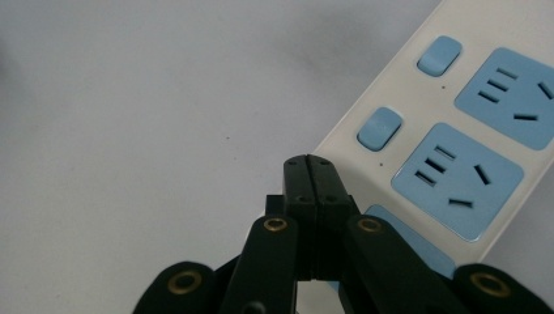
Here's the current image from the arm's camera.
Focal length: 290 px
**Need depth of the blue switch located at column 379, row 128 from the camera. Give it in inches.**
About 4.5 inches

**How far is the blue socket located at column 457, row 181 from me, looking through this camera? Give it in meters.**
About 0.103 meters

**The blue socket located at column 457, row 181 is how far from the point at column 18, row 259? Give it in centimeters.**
About 23.4 centimeters

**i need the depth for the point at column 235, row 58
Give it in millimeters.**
About 179 millimeters

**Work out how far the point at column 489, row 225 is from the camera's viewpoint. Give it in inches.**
About 3.8 inches

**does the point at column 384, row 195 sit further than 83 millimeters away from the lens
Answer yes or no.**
Yes

